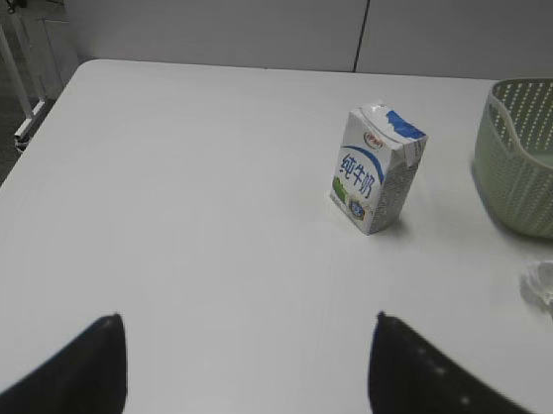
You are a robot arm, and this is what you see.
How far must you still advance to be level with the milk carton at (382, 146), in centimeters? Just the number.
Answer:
31.7
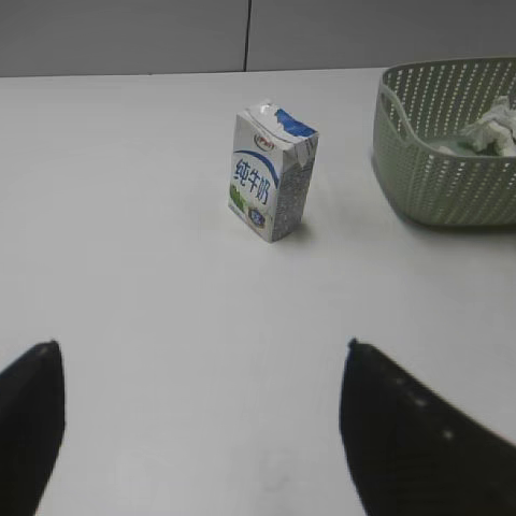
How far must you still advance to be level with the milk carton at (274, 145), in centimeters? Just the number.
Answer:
32.6
